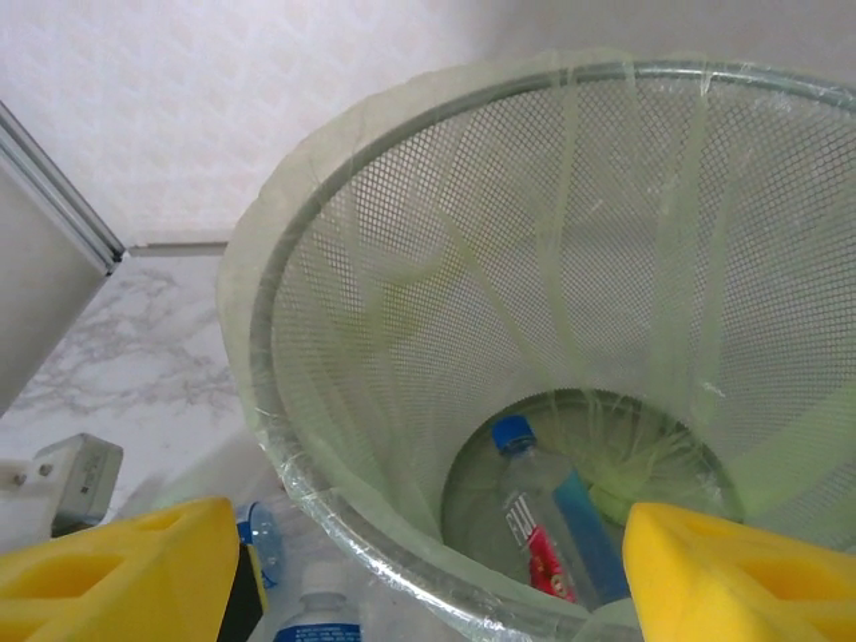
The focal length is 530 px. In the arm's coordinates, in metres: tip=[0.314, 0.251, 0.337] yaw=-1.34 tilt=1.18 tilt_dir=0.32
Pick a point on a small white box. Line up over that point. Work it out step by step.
Small white box: pixel (74, 480)
Spot straight below the gripper: (468, 593)
Error right in the picture: about -0.197 m
Error up in the picture: about 0.075 m
Picture right, in the arm's axes = (cos(yaw), sin(yaw)) = (cos(-1.34), sin(-1.34)) = (0.229, -0.973)
Picture up, in the arm's axes = (-sin(yaw), cos(yaw)) = (0.973, 0.229)
Move = error right * picture right + error up * picture up = -0.197 * (0.229, -0.973) + 0.075 * (0.973, 0.229) = (0.028, 0.209) m
New position = tip + move = (0.314, 0.251) + (0.028, 0.209) = (0.342, 0.460) m
Length of the move = sqrt(0.028^2 + 0.209^2) = 0.211 m
Lined up to begin with (within 0.02 m)? 0.211 >= 0.02, so no
